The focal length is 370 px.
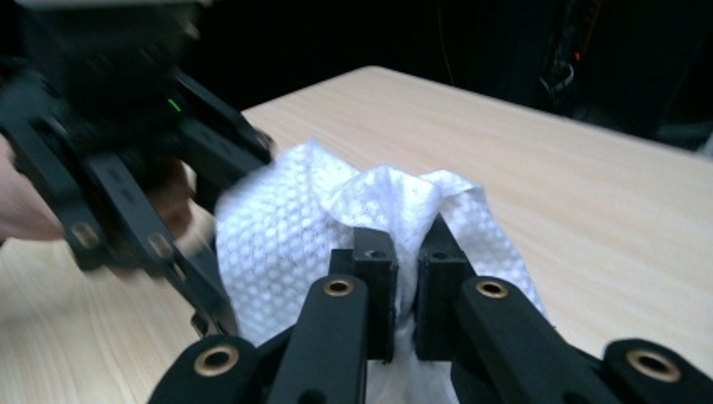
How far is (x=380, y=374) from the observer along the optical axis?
3.35 inches

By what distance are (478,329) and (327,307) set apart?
0.084 ft

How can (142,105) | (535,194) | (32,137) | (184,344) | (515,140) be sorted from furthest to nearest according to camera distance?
(515,140) → (535,194) → (184,344) → (142,105) → (32,137)

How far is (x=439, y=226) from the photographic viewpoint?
0.296 feet

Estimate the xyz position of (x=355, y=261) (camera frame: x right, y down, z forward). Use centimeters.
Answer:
(0.0, 1.2, 7.6)

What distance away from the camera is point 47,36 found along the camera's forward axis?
0.365ft

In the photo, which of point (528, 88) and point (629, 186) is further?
point (528, 88)

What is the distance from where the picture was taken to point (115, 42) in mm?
126

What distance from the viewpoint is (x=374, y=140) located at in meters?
0.441

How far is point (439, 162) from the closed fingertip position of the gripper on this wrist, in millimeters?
299

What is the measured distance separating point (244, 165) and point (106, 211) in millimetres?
54

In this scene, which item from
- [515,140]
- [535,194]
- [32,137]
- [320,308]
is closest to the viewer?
[320,308]

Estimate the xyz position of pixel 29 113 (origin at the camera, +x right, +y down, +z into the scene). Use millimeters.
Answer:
(-118, -32, 132)

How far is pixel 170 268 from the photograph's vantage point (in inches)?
4.91

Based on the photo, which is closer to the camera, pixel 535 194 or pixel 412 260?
pixel 412 260

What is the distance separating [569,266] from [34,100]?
324 mm

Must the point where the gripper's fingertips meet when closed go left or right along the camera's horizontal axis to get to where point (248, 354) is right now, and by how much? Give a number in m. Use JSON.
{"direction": "left", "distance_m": 0.025}

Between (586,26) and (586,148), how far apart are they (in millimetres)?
1454

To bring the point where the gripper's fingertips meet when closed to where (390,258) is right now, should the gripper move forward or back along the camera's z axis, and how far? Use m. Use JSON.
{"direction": "back", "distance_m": 0.036}

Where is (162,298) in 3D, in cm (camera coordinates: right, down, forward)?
(-14.3, 7.1, 26.9)

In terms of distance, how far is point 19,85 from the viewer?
137 millimetres

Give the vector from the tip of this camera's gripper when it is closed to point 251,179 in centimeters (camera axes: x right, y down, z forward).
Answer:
(-5.3, -1.8, 4.1)

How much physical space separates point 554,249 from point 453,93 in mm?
323

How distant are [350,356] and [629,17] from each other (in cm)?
174.5

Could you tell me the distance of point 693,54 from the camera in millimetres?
1143

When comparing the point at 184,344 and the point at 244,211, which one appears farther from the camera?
the point at 184,344

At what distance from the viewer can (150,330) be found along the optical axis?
248mm
